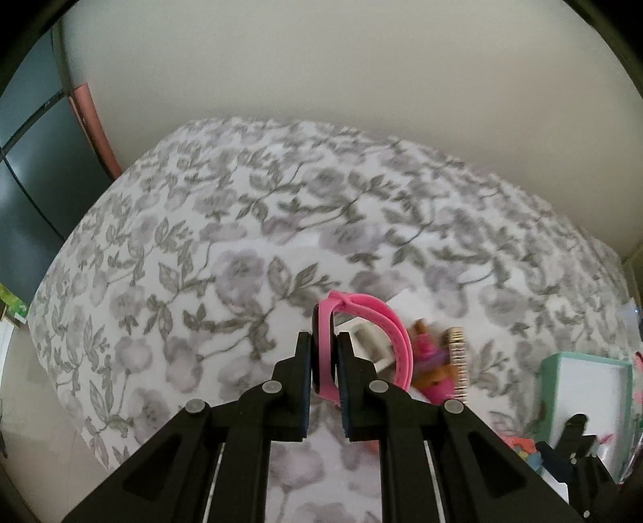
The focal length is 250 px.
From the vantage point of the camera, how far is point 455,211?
0.310 meters

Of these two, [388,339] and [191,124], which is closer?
[388,339]

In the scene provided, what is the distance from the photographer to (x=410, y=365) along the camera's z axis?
0.115 meters

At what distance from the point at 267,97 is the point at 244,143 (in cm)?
16.6

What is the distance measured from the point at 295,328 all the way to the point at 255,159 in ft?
1.011

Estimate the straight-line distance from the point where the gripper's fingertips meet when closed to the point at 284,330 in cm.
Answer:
11.0

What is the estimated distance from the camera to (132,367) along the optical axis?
209mm

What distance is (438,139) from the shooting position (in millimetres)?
395

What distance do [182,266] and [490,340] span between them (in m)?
0.372

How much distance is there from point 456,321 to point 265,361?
0.650 feet

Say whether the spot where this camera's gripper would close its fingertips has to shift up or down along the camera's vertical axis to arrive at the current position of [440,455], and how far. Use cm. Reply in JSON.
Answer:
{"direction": "down", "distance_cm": 1.8}

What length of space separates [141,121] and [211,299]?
0.952 metres

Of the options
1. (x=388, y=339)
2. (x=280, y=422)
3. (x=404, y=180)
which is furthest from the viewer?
(x=404, y=180)

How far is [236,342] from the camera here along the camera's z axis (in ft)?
0.747

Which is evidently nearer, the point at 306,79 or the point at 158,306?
the point at 158,306

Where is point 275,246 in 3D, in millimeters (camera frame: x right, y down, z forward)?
(-52, -35, 282)

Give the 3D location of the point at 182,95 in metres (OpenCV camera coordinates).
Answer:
(-0.419, -0.548, 0.511)

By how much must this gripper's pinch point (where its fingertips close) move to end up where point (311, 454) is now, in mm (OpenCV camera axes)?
(-7, 118, 43)

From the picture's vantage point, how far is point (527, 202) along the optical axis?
1.079ft

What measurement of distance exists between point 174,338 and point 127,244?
204 millimetres

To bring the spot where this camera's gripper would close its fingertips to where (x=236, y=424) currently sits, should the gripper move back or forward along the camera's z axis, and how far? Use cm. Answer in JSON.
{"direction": "back", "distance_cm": 7.4}

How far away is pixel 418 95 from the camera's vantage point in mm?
347

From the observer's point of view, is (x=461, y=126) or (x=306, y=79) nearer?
(x=461, y=126)

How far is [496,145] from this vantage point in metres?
0.342

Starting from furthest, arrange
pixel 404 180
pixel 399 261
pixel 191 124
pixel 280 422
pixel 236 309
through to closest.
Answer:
1. pixel 191 124
2. pixel 404 180
3. pixel 399 261
4. pixel 236 309
5. pixel 280 422

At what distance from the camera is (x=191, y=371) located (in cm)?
21.1

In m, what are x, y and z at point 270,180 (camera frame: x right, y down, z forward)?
(-0.077, -0.147, 0.352)
